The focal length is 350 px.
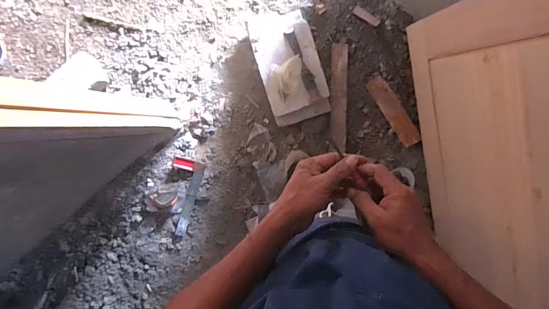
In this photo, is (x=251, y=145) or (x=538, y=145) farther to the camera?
(x=251, y=145)

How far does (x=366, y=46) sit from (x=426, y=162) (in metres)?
0.47

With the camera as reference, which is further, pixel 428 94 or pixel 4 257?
pixel 4 257

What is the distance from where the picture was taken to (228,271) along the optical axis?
44.5 cm

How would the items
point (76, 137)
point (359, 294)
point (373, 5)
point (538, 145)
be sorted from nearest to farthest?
point (359, 294), point (538, 145), point (76, 137), point (373, 5)

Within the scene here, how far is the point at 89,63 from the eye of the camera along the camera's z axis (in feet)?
4.37

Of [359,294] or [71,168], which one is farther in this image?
[71,168]

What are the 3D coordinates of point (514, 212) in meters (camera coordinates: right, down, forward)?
(0.556, 0.134, 0.821)

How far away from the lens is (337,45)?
4.087 feet

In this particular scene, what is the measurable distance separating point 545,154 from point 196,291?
2.271 feet

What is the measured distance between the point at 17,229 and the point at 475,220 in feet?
4.83

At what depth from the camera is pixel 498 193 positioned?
2.842 feet

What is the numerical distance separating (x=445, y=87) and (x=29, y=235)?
1.47 metres

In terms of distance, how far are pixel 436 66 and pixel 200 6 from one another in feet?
2.78

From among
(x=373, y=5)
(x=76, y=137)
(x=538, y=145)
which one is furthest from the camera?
(x=373, y=5)

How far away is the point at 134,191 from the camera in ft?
4.37

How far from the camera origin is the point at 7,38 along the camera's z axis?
1.35 m

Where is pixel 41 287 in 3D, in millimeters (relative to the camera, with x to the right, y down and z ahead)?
(-934, 532, 1412)

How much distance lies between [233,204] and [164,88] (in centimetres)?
51.4

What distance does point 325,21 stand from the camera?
1.28 meters

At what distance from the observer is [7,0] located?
1.33 metres

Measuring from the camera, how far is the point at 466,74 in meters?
0.88

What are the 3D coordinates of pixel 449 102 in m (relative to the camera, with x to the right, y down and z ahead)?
(0.499, -0.148, 1.009)
